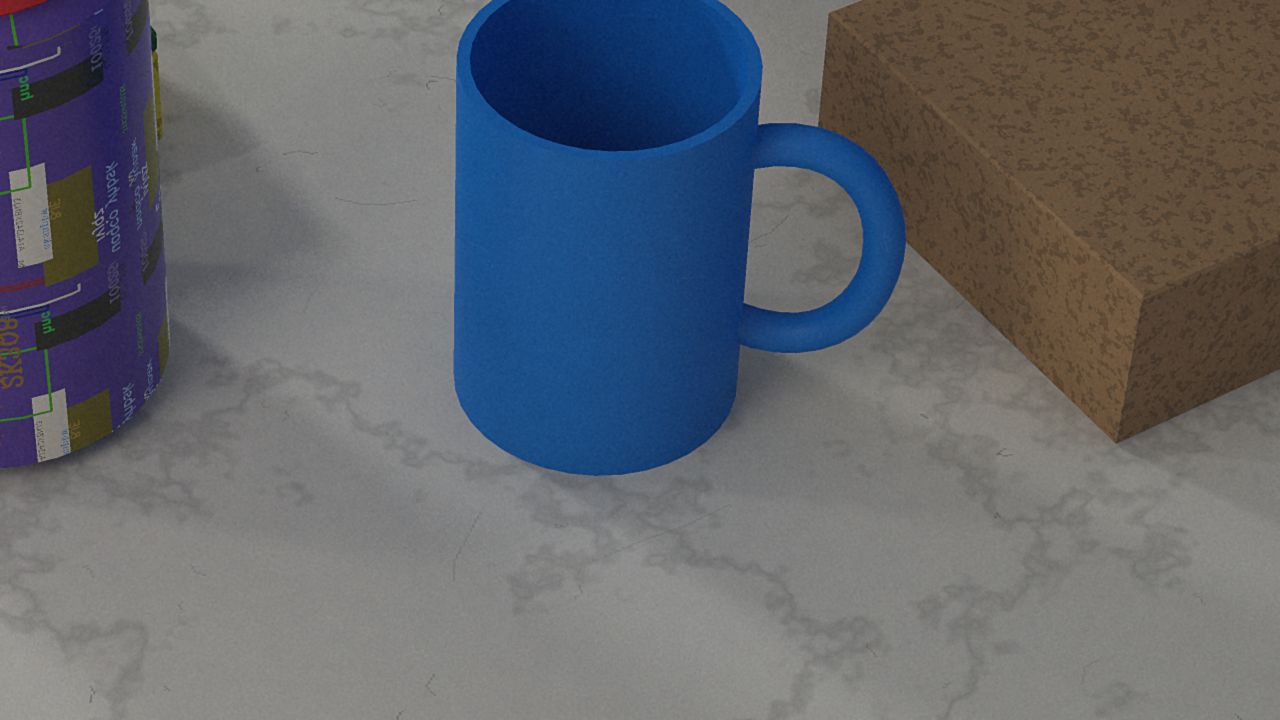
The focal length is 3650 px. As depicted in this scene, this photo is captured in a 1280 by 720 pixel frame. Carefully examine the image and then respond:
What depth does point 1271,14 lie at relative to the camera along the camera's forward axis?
0.932 metres

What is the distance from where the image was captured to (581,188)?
2.649ft

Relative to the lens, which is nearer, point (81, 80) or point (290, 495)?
point (81, 80)

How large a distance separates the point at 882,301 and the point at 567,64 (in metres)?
0.094

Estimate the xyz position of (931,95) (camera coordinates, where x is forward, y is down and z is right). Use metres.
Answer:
(0.902, -0.065, 0.072)

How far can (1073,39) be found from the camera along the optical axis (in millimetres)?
921

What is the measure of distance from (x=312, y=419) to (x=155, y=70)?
4.48 inches

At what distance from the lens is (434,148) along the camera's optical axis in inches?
37.57

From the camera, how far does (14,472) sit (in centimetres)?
86.1

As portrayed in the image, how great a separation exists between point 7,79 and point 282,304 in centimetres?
14.5

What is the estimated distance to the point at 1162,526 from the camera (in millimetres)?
863

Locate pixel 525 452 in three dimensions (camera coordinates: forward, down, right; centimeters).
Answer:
(86.9, 2.2, -2.7)

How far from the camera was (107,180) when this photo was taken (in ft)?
2.675

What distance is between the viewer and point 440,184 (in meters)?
0.944

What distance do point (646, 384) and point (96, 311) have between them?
128 millimetres

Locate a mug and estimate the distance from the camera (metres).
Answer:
(627, 241), 0.818 metres

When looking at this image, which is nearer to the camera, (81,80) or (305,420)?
(81,80)

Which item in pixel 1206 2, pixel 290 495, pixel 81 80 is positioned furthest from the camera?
pixel 1206 2
